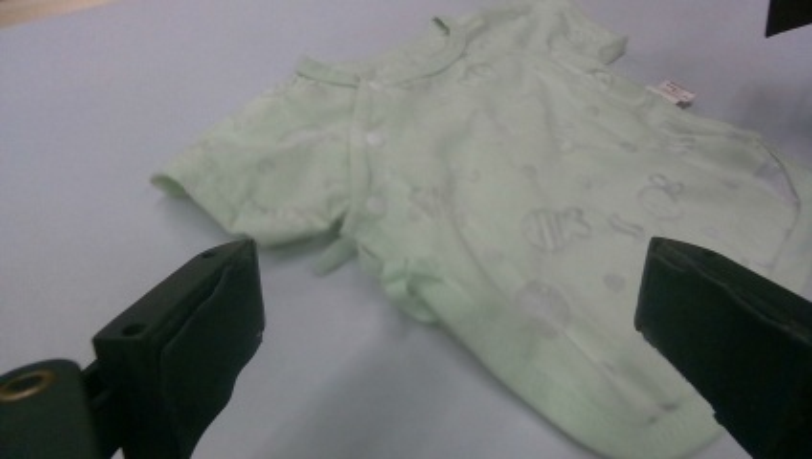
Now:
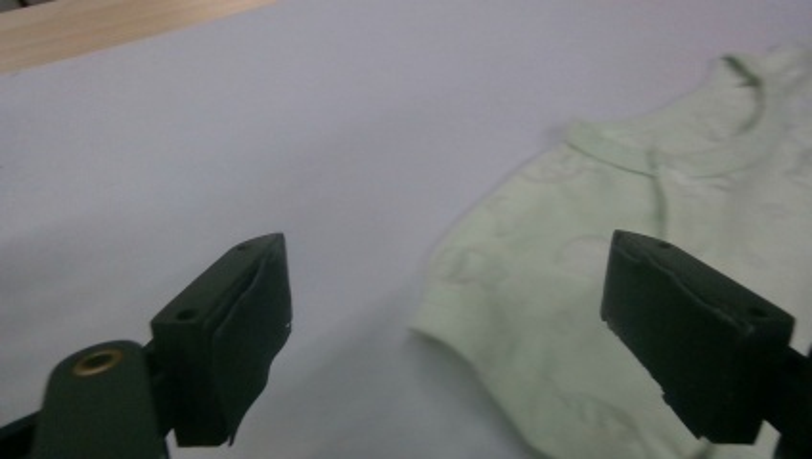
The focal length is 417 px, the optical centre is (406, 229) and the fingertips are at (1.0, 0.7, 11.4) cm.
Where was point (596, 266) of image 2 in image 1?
[304, 140]
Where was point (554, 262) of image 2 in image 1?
[277, 142]
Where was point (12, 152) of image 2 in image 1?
out of view
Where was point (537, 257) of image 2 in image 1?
[262, 139]
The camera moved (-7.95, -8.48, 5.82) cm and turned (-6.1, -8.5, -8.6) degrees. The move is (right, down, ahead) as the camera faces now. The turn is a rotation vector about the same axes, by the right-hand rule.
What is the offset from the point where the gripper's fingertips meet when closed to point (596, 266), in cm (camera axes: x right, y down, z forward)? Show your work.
Same point in image 1: (304, 140)
Lens distortion: small
With the camera's turn undone = (304, 140) rotated by (6.1, 8.5, 8.6) degrees = (383, 85)
Parallax in x = 383 - 596 = -213 px
Pixels from centre = 383 - 406 = -23 px
Depth = (focal length × move right - pixels from centre × move ahead) / parallax = (417 × (-7.95) - (-23) × 5.82) / (-213) = (-3315.15 - (-133.86)) / (-213) = -3181.29 / (-213) = 14.9 cm
Right of the camera = (x - centre x) × depth / focal length = (596 - 406) × 14.9 / 417 = 6.8 cm
Down from the camera = (y - centre y) × depth / focal length = (266 - 229) × 14.9 / 417 = 1.3 cm
Offset = (right, down, depth) - fingertips = (6.8, 1.3, 14.9) - (1.0, 0.7, 11.4) = (5.8, 0.6, 3.5) cm
Between the fingers? no
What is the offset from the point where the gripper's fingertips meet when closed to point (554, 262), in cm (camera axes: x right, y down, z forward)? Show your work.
Same point in image 1: (277, 142)
Lens distortion: small
With the camera's turn undone = (277, 142) rotated by (6.1, 8.5, 8.6) degrees = (357, 84)
Parallax in x = 357 - 554 = -197 px
Pixels from centre = 357 - 406 = -49 px
Depth = (focal length × move right - pixels from centre × move ahead) / parallax = (417 × (-7.95) - (-49) × 5.82) / (-197) = (-3315.15 - (-285.18)) / (-197) = -3029.97 / (-197) = 15.4 cm
Right of the camera = (x - centre x) × depth / focal length = (554 - 406) × 15.4 / 417 = 5.5 cm
Down from the camera = (y - centre y) × depth / focal length = (262 - 229) × 15.4 / 417 = 1.2 cm
Offset = (right, down, depth) - fingertips = (5.5, 1.2, 15.4) - (1.0, 0.7, 11.4) = (4.5, 0.5, 4.0) cm
Between the fingers? no
